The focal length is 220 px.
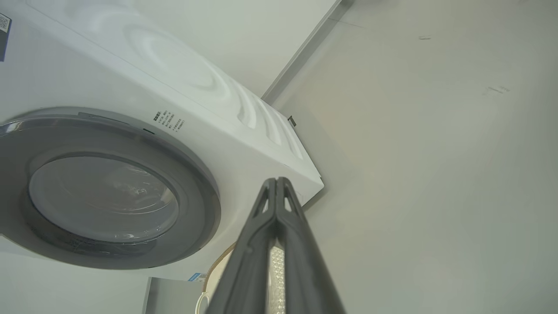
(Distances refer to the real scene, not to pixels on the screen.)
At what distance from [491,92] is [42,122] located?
783 mm

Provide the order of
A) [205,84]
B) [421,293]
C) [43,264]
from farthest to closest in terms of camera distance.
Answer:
[43,264] > [205,84] > [421,293]

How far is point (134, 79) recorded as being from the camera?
1.112 ft

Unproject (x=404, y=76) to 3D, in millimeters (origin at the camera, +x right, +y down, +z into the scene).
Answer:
(350, -219, 581)

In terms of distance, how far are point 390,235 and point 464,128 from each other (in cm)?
26.5

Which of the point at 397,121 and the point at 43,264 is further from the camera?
the point at 43,264

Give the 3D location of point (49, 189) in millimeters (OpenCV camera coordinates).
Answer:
(-488, 72, 439)

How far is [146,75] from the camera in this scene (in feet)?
1.17

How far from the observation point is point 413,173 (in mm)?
464

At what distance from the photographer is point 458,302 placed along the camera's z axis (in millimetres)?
315

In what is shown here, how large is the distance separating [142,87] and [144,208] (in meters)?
0.32

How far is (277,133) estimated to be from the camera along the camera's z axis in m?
0.62

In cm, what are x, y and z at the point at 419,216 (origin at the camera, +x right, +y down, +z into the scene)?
(28.0, 12.0, 41.7)

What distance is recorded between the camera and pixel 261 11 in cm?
86.1

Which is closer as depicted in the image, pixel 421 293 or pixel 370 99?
pixel 421 293

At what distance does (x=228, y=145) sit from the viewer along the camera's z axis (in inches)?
17.52

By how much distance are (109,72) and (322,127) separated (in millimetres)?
609

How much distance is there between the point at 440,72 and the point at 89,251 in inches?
38.52

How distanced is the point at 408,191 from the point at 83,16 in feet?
2.24

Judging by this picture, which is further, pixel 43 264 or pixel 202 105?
pixel 43 264

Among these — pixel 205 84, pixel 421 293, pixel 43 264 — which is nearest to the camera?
pixel 421 293

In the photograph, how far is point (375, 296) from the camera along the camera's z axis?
1.346ft

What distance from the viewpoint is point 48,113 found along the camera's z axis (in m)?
0.31
